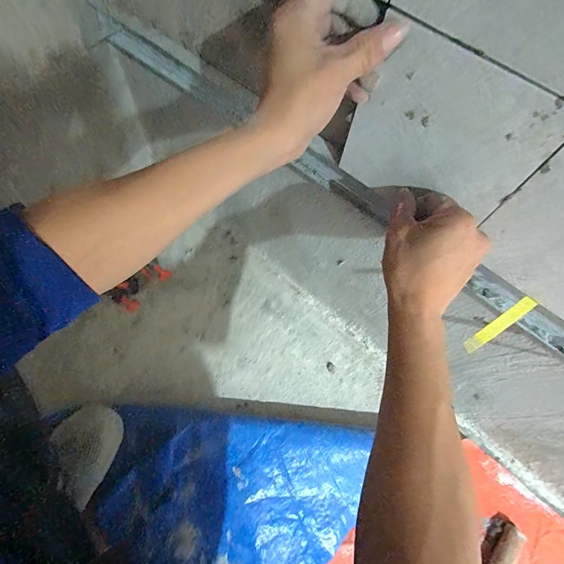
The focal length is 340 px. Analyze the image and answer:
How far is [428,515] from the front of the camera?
8.27 inches

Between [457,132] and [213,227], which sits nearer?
[457,132]

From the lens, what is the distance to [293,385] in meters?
0.65

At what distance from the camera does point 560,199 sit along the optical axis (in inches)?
10.12

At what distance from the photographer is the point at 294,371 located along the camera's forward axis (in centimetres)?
66.4

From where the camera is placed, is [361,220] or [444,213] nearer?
[444,213]

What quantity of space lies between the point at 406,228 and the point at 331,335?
0.43 meters

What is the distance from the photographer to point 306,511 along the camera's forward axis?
0.55 meters

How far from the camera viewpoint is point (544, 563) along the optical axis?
560mm

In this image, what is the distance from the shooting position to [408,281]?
0.29 m

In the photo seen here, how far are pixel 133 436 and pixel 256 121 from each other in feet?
1.88

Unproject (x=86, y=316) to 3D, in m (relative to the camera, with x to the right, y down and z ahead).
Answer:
(-0.391, 0.070, 0.664)

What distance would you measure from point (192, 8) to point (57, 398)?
24.30 inches

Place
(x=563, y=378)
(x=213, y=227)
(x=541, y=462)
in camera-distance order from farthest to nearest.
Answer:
(x=213, y=227) > (x=541, y=462) > (x=563, y=378)

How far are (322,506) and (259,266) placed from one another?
464 mm

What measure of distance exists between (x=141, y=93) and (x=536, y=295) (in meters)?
0.70

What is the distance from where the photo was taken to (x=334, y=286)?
2.026 feet

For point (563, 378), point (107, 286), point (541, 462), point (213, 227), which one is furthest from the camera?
point (213, 227)

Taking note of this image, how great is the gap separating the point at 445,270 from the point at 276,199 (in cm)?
33.2

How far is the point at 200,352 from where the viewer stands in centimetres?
66.7

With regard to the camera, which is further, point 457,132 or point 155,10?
point 155,10

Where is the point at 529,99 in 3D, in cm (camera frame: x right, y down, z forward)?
(15.7, -11.5, 22.7)

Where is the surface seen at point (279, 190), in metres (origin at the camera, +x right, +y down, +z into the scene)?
(-0.005, -0.140, 0.535)
